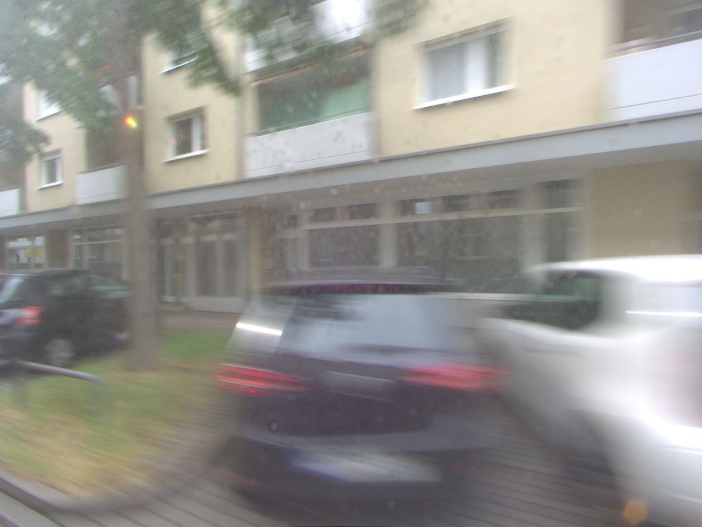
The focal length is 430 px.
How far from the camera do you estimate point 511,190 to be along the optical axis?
346 inches

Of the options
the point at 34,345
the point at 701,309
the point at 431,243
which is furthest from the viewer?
the point at 431,243

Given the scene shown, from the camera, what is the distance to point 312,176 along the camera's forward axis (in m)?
9.36

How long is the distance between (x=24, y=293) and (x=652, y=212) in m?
10.4

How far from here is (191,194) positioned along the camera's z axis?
11314mm

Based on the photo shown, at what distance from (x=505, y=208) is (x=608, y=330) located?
6.59 meters

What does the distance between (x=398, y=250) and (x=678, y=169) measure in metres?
5.22

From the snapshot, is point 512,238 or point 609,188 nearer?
point 609,188

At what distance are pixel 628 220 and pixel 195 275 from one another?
12.0m

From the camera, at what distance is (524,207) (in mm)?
8645

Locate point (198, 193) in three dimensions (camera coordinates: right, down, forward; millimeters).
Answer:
(-3996, -1755, 11148)

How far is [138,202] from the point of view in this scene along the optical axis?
4971mm

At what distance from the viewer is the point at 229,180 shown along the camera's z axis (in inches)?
493

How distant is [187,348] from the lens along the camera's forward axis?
604 cm

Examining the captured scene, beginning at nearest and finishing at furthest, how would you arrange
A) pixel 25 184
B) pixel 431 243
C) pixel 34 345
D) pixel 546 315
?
1. pixel 546 315
2. pixel 34 345
3. pixel 431 243
4. pixel 25 184

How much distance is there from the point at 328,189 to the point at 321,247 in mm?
2011

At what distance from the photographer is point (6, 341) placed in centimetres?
579

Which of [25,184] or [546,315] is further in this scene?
[25,184]

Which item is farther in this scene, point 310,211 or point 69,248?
point 69,248

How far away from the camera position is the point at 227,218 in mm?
14625

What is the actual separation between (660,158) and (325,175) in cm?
596

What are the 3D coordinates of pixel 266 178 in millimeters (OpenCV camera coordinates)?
(-1960, -1888, 10012)

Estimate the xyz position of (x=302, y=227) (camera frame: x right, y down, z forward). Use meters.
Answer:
(-1.27, -0.92, 11.30)
